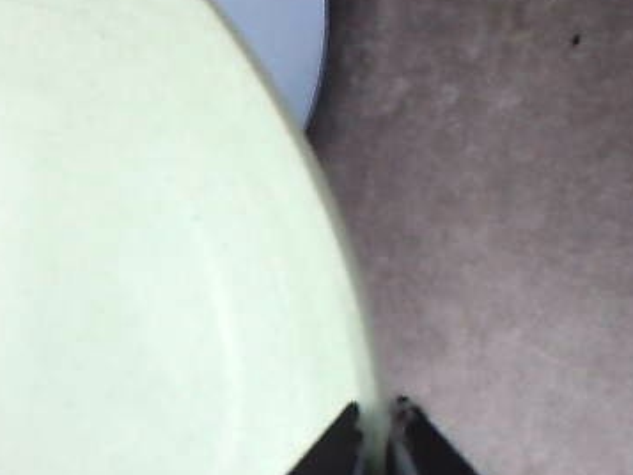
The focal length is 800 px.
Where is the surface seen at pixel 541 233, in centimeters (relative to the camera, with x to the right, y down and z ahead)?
(9.0, -0.2, 31.4)

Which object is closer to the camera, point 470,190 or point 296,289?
point 296,289

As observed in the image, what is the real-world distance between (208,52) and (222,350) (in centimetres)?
5.9

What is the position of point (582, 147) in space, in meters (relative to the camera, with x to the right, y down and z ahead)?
(0.103, -0.035, 0.304)

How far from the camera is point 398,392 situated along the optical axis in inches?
13.86

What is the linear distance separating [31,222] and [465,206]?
0.19 m

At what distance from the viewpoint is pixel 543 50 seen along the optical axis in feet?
1.02

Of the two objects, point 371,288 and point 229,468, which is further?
point 371,288

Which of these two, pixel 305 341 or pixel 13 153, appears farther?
pixel 13 153

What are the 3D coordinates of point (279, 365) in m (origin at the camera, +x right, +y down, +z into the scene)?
(-0.007, 0.025, 0.157)

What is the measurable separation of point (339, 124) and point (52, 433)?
20.9 cm

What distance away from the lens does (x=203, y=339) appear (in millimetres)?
166

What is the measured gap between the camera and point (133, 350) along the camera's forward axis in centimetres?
17.7

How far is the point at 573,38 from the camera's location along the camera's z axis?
30.5 cm

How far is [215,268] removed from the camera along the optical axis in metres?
0.16

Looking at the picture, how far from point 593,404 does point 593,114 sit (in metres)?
0.11

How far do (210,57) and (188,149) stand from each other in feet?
0.06

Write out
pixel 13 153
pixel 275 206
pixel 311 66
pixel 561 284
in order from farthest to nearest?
pixel 311 66 > pixel 561 284 > pixel 13 153 > pixel 275 206

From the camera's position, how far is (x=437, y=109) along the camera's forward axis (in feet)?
1.10

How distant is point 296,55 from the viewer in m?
0.36

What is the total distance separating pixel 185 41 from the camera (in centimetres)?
14.9

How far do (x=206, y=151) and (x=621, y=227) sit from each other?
198 mm

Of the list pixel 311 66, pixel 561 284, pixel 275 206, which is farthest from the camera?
pixel 311 66
